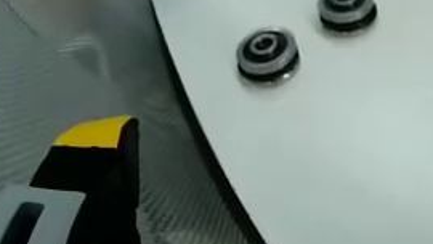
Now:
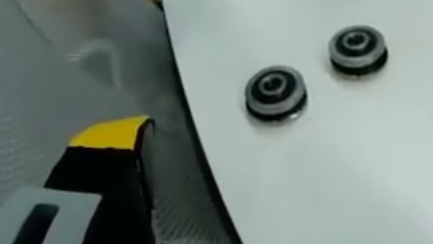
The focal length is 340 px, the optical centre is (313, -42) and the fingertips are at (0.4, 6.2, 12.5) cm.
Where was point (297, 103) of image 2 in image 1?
[289, 62]
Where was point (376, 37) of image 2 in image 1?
out of view
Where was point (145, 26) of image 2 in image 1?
[132, 13]
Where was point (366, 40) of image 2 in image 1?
out of view
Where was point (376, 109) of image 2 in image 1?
[368, 66]
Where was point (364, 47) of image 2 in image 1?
[353, 3]
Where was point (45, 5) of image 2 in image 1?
out of view
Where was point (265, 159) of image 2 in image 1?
[260, 120]
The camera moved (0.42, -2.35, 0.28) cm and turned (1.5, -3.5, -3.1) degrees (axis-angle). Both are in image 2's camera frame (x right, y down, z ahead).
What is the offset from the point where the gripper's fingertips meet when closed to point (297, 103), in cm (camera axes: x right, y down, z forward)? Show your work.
Match in image 1: (289, 62)
Lens distortion: too large to triangulate
Estimated depth ≈ 20.6 cm
Right of the camera ≈ -1.1 cm
Down from the camera ≈ 9.4 cm
From the fingertips = (right, down, depth) - fingertips = (-1.1, 9.4, 20.6) - (0.4, 6.2, 12.5) = (-1.5, 3.2, 8.1) cm
Between the fingers? no
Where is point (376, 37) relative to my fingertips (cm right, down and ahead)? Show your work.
Match in image 1: out of view, so can't triangulate
Estimated depth ≈ 24.3 cm
Right of the camera ≈ 4.6 cm
Down from the camera ≈ 5.9 cm
From the fingertips = (right, down, depth) - fingertips = (4.6, 5.9, 24.3) - (0.4, 6.2, 12.5) = (4.2, -0.3, 11.8) cm
Between the fingers? no
